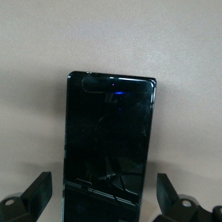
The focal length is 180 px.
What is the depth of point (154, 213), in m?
0.174
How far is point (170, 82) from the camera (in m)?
0.151
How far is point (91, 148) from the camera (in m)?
0.142
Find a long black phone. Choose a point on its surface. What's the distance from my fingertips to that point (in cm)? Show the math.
Where the fingertips would meet: pixel (105, 177), depth ≈ 16.4 cm
Long black phone: pixel (107, 129), depth ≈ 13.8 cm
Forward = object depth − fingertip depth = 13.8 − 16.4 = -2.6 cm
Right of the fingertips ≈ 0.3 cm
Down from the fingertips ≈ -4.6 cm
Total distance = √(forward² + right² + down²) = √((-2.6)² + 0.3² + (-4.6)²) = 5.3 cm
